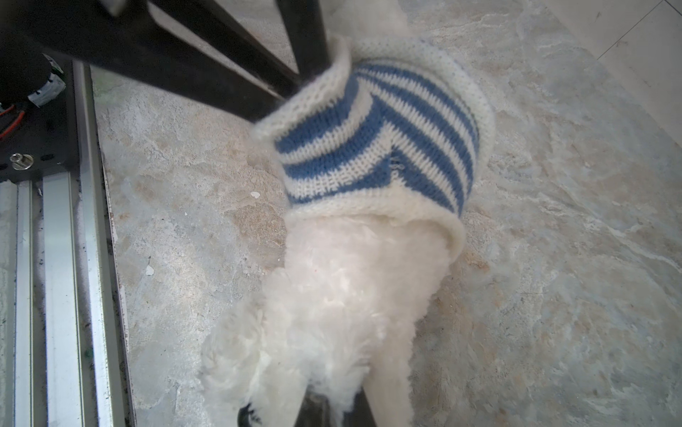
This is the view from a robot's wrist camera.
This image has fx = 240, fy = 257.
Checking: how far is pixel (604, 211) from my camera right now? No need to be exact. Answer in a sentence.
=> From where the picture was taken, pixel (604, 211) is about 29cm away.
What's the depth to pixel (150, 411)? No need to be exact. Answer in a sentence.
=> Looking through the camera, pixel (150, 411) is about 18cm away.
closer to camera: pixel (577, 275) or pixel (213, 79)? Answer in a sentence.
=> Of pixel (577, 275) and pixel (213, 79), the shallower in depth is pixel (213, 79).
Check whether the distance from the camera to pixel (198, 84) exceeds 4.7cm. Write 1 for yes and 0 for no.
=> 1
